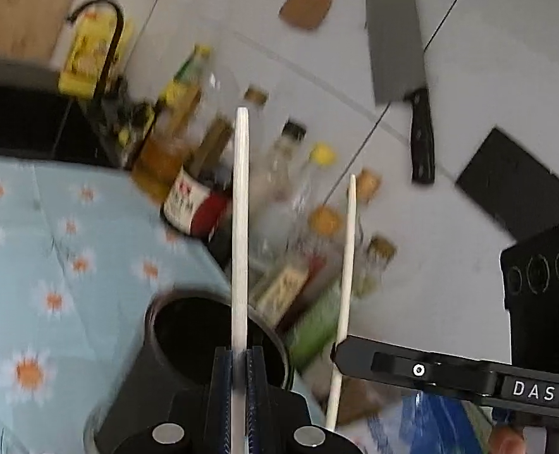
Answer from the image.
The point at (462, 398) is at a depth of 148 millimeters.
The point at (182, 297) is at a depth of 261 millimeters.
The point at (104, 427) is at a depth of 246 millimeters.
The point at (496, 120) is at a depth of 401 millimeters.
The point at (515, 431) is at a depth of 169 millimeters.
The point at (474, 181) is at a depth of 413 millimeters.
